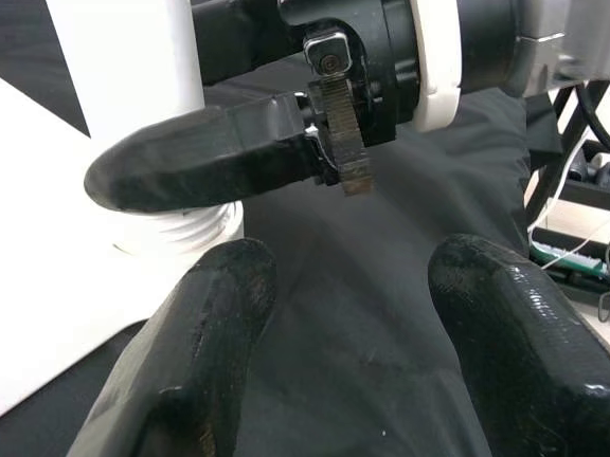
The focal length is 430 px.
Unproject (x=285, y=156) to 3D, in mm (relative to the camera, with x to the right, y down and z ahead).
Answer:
(-5, -20, 119)

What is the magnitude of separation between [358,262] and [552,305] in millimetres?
167

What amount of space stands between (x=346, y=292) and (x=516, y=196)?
14.9cm

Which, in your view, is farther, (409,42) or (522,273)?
(409,42)

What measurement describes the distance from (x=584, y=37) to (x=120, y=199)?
137 millimetres

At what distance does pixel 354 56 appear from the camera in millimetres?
119

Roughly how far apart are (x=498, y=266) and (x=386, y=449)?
115mm

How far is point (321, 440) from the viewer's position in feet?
0.532

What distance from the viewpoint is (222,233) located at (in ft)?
0.528

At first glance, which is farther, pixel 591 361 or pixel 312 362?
pixel 312 362

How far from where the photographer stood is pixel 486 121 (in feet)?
1.156

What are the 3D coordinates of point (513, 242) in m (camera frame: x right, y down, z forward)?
(0.124, 0.009, 0.255)

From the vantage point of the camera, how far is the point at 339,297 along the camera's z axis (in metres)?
0.213

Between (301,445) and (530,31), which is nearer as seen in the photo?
(530,31)

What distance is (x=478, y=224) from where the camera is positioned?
26.2cm

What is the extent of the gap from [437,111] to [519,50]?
0.096 ft

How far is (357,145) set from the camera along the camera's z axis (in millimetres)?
113

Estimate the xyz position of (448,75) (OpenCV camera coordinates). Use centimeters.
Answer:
(3.9, -4.2, 11.6)

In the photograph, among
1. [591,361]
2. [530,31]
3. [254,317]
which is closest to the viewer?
[591,361]

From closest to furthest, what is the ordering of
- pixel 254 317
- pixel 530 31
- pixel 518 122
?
pixel 254 317 < pixel 530 31 < pixel 518 122

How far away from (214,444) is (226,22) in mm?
131

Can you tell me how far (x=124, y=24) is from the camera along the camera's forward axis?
114 mm

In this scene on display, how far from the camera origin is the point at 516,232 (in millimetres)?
262
